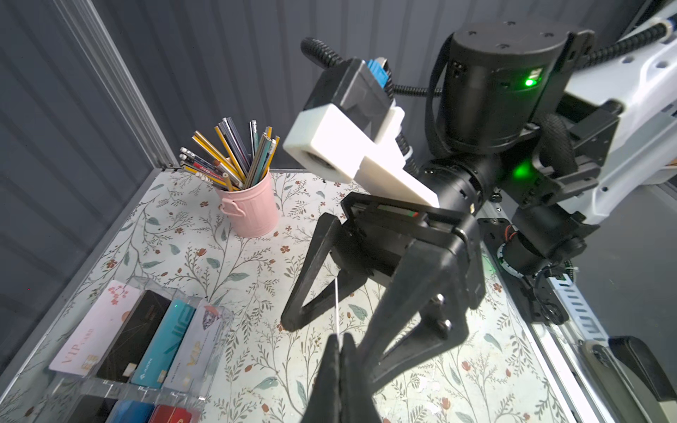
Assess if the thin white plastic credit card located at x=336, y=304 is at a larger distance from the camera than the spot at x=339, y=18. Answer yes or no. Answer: No.
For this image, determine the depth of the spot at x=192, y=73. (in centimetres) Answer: 48cm.
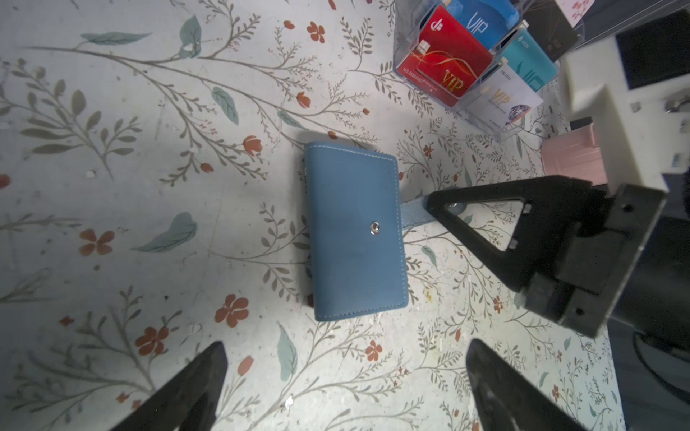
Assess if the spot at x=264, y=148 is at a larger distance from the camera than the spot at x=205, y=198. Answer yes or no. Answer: Yes.
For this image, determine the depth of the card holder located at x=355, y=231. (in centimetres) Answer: 16cm.
